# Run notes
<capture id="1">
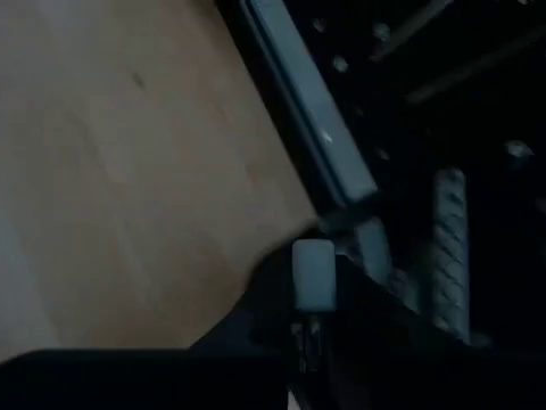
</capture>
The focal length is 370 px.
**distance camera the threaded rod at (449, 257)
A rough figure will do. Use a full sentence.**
The camera's distance to the threaded rod at (449, 257) comes out to 133 millimeters.

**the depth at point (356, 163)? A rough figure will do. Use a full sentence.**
Looking through the camera, point (356, 163) is about 244 millimeters away.

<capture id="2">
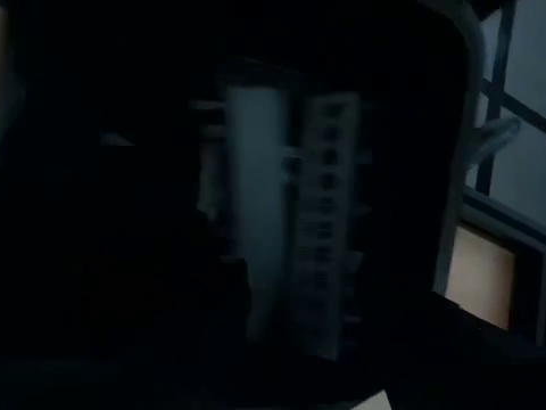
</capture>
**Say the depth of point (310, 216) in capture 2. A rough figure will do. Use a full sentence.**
Seen from the camera, point (310, 216) in capture 2 lies at a depth of 112 millimeters.

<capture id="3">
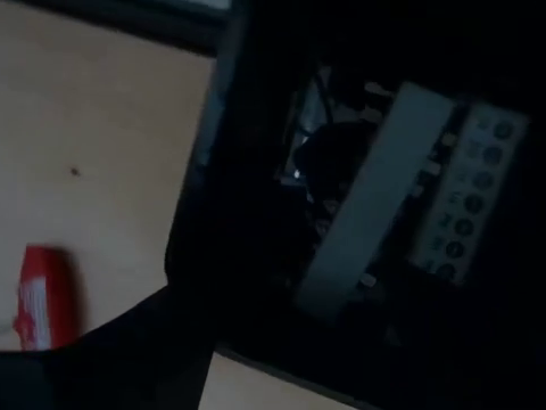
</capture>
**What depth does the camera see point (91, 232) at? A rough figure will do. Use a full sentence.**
The depth of point (91, 232) is 202 millimeters.

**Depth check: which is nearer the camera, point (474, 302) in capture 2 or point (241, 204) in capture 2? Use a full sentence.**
When point (474, 302) in capture 2 and point (241, 204) in capture 2 are compared by distance to the camera, the closer is point (241, 204) in capture 2.

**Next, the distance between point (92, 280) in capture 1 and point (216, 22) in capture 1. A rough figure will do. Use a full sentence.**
Point (92, 280) in capture 1 and point (216, 22) in capture 1 are 201 millimeters apart.

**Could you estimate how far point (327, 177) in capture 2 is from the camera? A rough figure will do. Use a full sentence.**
The range from the camera to point (327, 177) in capture 2 is 111 millimeters.

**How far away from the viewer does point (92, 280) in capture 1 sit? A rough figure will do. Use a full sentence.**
From where the picture was taken, point (92, 280) in capture 1 is about 150 millimeters away.

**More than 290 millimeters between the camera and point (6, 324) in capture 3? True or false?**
False.

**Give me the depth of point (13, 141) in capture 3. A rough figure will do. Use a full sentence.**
Point (13, 141) in capture 3 has a depth from the camera of 219 millimeters.

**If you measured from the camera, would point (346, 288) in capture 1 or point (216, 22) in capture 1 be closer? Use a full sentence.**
Depth-wise, of point (346, 288) in capture 1 and point (216, 22) in capture 1, the nearer is point (346, 288) in capture 1.

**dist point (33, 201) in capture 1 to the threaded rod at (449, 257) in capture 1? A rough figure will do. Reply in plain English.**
Straight-line distance, point (33, 201) in capture 1 to the threaded rod at (449, 257) in capture 1: 162 millimeters.

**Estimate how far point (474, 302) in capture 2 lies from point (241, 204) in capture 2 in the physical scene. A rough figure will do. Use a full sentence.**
A straight line from point (241, 204) in capture 2 to point (474, 302) in capture 2 would be 207 millimeters long.

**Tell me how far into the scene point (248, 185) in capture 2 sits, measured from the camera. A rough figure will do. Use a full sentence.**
The camera sees point (248, 185) in capture 2 at a depth of 113 millimeters.

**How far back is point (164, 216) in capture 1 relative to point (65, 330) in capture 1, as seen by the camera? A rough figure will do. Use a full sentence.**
The extra depth of point (164, 216) in capture 1 over point (65, 330) in capture 1 is 44 millimeters.

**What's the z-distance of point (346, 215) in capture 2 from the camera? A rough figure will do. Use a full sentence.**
The estimated depth of point (346, 215) in capture 2 from the camera is 109 millimeters.

